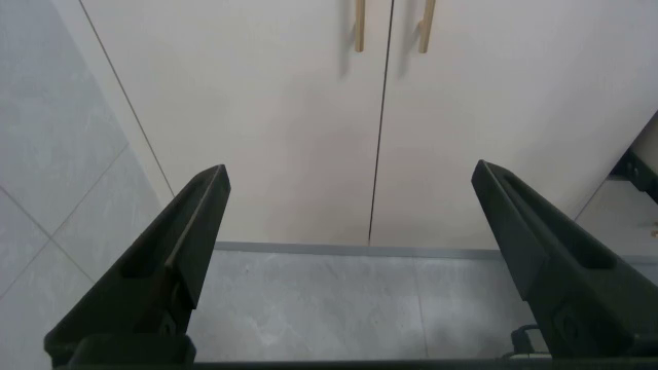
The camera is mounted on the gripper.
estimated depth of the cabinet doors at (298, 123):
54.7 centimeters
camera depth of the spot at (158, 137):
58.2 centimeters
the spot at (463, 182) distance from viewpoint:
61.7 centimeters
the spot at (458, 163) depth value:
58.5 centimeters
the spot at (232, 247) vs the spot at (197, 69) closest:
The spot at (197, 69)
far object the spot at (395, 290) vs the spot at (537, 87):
The spot at (395, 290)
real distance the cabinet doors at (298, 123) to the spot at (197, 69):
16.8 centimeters
